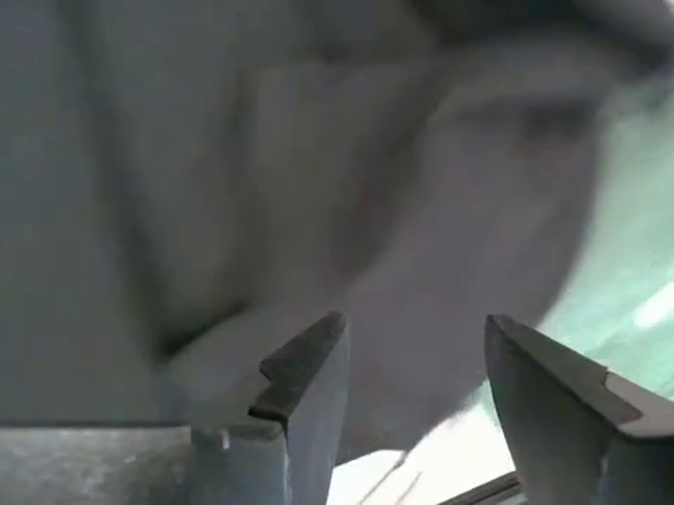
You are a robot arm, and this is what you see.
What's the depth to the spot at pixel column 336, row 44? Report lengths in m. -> I'd estimate 0.19 m.
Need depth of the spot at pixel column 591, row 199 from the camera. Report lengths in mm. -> Depth: 224 mm.
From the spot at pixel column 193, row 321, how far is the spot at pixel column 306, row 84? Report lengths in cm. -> Just about 12 cm.
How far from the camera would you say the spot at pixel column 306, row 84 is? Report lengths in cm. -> Depth: 20 cm.
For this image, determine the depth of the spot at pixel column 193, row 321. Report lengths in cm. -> Its depth is about 22 cm.
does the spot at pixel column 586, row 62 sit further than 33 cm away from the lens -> no
